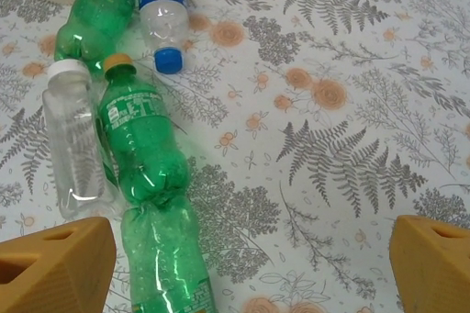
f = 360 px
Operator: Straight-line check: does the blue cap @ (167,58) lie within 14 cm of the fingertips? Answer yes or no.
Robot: no
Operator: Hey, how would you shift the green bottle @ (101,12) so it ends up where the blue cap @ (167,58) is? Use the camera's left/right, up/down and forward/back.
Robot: right: 7.2 cm, then down: 5.0 cm, then forward: 0.3 cm
